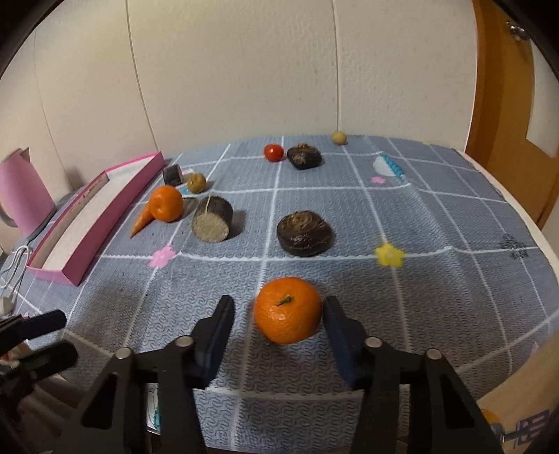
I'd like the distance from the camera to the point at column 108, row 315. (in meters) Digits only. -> 0.141
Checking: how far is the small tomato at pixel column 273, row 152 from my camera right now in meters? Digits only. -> 0.287
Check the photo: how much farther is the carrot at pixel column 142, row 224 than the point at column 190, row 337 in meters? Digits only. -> 0.142
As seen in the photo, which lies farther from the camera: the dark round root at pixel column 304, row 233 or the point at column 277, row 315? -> dark round root at pixel column 304, row 233
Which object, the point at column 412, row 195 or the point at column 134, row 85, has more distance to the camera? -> point at column 134, row 85
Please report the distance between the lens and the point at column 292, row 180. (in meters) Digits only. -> 0.256
